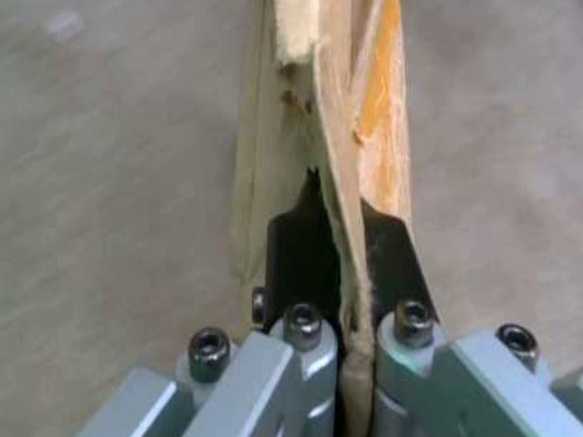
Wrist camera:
Question: The surface at (539, 234) closer than 70 cm to the lens? Answer yes or no.
Answer: yes

Question: At what distance from the camera does the surface at (154, 136) appear? (in centimetres) Tell me briefly.
Answer: Close to 23.6 cm.

Question: Find the distance between the surface at (33, 254) and the surface at (154, 136). (in centimetres) Answer in a sentence.
Answer: It comes to 7.1 cm.

Question: Which is closer to the camera if you compare the surface at (33, 254) and the surface at (517, 105)? Answer in a sentence.
Answer: The surface at (33, 254) sits closer.

Question: How far is the surface at (8, 114) from where the picture was taken? (in centimetres) Answer in a sentence.
Answer: It's 20.0 cm away.

Question: How far off is the surface at (502, 173) from the surface at (530, 70)? (in centimetres) Tell me briefly.
Answer: About 14.3 cm.

